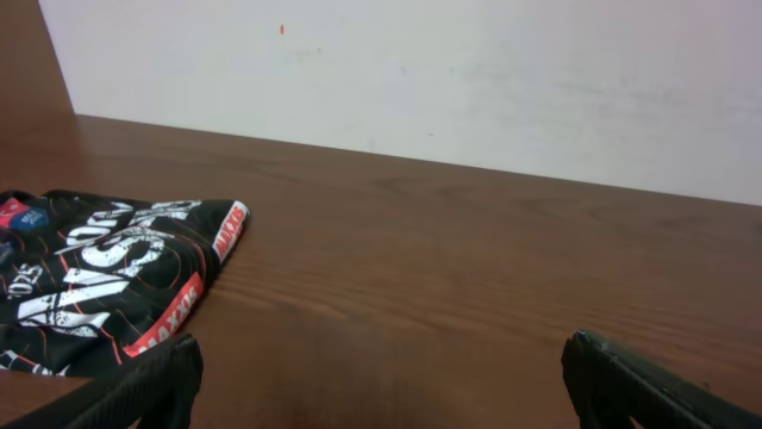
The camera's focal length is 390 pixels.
(1) How big is the gap between the gripper tips and the T-shirt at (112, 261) in cm? Return JSON.
Solution: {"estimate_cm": 26.9}
